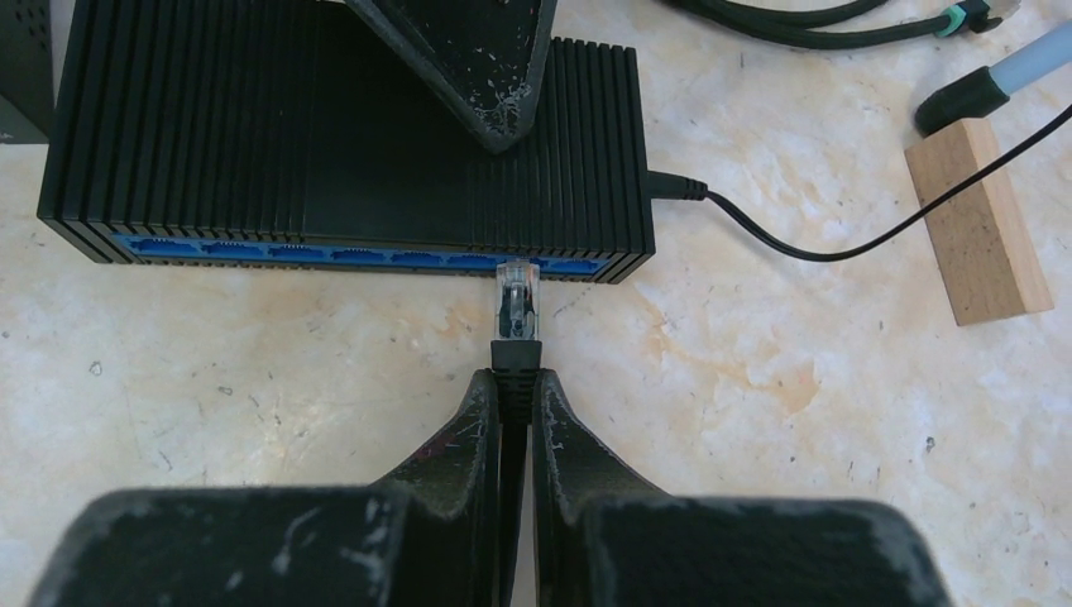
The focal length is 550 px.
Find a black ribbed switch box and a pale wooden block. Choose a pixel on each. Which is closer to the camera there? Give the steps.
Black ribbed switch box: at (253, 141), depth ≈ 12.6 cm
Pale wooden block: at (980, 221), depth ≈ 19.8 cm
Compare the depths: 12.6 < 19.8
Closer: black ribbed switch box
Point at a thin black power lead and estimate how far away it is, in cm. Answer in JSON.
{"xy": [759, 233], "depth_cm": 18.7}
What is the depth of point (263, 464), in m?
0.134
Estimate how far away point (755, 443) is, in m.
0.173
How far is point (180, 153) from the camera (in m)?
0.122
